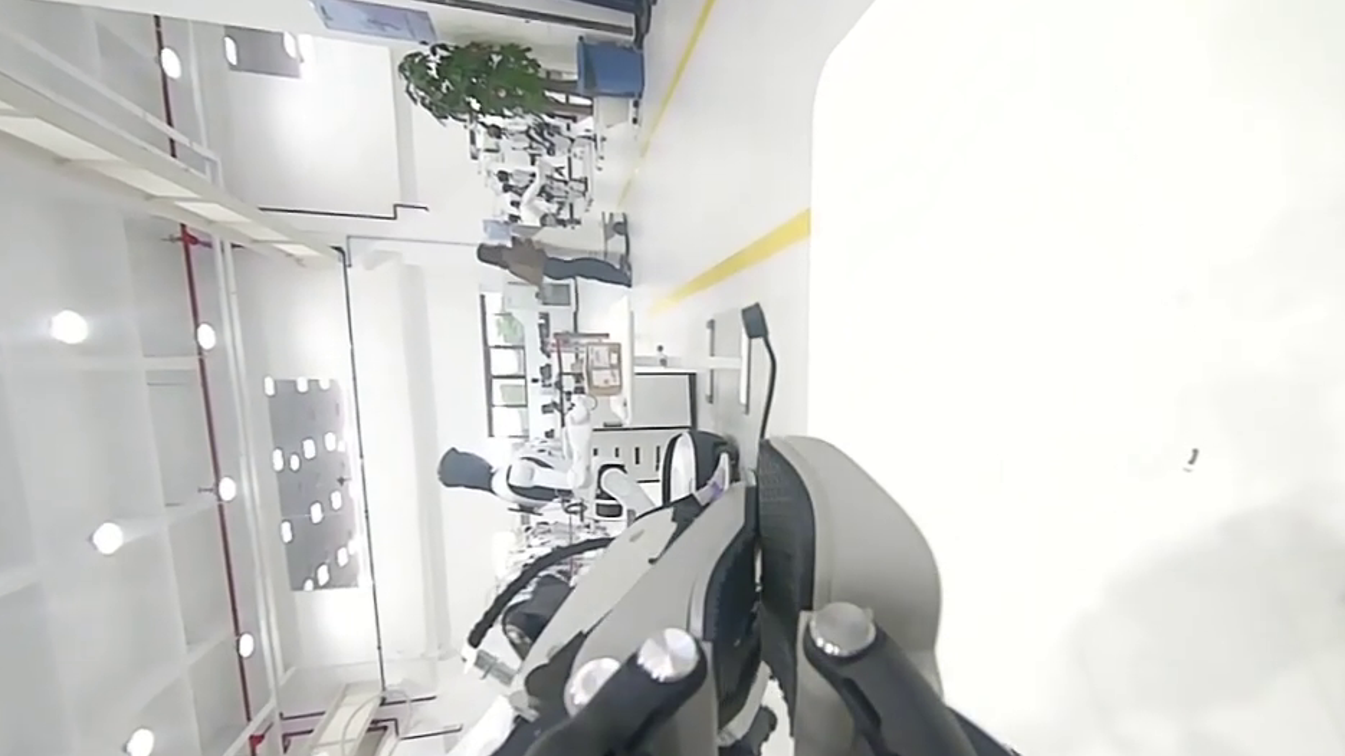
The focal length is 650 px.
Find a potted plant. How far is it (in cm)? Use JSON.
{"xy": [462, 82], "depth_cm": 476.7}
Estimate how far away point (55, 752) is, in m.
4.24
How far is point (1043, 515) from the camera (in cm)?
40.2
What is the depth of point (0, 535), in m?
4.10
